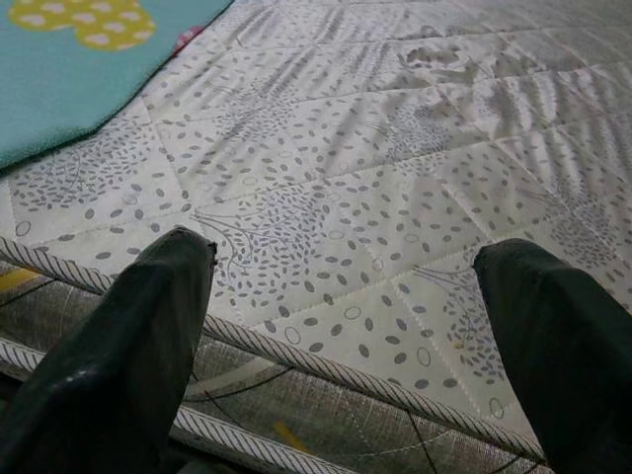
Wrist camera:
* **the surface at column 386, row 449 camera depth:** 23 cm
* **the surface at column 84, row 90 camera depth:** 33 cm
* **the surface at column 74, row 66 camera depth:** 35 cm
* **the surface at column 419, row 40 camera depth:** 51 cm
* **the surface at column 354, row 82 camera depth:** 42 cm
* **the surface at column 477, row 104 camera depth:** 44 cm
